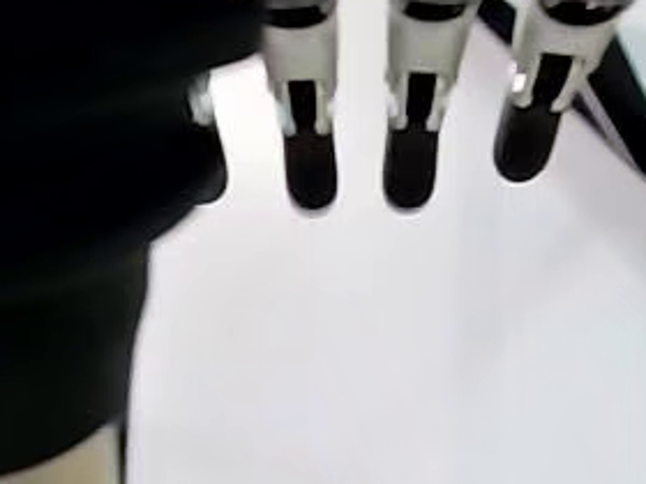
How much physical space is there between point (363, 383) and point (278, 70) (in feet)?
1.497

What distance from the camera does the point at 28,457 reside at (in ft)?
0.181

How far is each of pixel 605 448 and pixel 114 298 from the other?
0.448 meters

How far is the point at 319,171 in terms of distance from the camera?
18.4 cm

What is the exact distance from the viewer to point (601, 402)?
1.504 feet

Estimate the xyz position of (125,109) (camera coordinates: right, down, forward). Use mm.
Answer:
(-14, -10, 54)

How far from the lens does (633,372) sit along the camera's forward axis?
457 millimetres

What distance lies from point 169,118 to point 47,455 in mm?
29

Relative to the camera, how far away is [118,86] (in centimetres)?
5.2

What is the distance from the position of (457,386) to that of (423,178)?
0.370 metres

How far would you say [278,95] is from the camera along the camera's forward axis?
0.154 m

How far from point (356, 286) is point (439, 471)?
18.1cm

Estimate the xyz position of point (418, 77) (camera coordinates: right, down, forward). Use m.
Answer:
(0.019, -0.033, 0.154)

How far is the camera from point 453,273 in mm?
569

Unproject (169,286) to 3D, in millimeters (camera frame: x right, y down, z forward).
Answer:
(-167, 49, 783)

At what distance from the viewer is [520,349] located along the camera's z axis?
0.506m

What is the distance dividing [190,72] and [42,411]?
29 mm

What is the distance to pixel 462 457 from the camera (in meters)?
0.495
